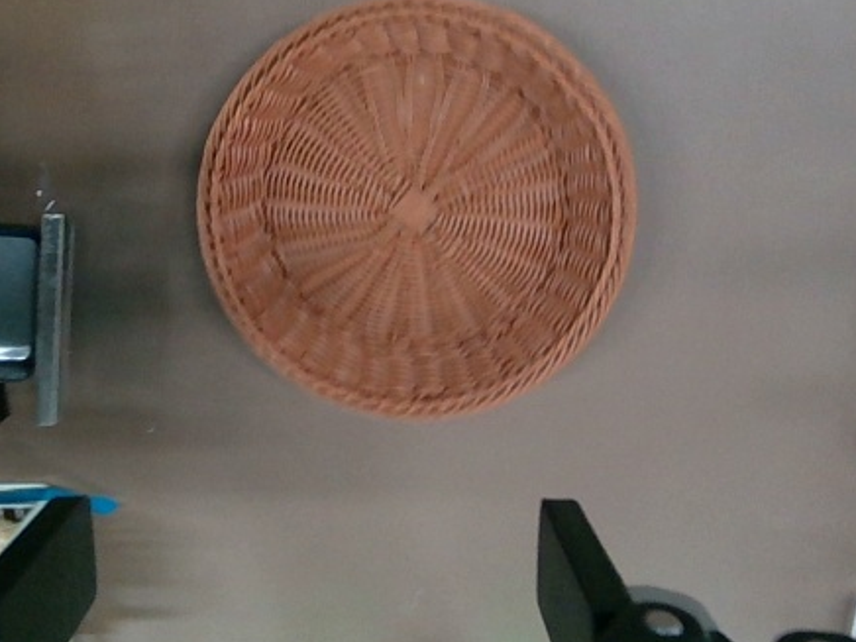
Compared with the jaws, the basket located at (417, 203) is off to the right.
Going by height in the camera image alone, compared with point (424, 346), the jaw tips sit lower.
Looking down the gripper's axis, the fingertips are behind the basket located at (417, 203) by 0.394 m.
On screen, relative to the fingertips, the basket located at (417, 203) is higher.
